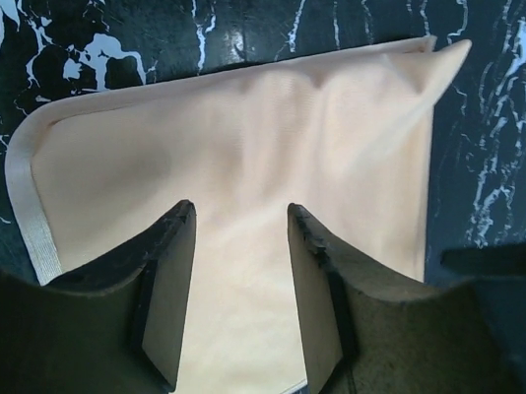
Let me know the depth of the fabric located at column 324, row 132. In centimeters, please. Roughly is fine.
about 22 centimetres
How far left/right must the TCP travel to sit in line with the fabric? In centimeters, please. Roughly is fine.
right: 4 centimetres
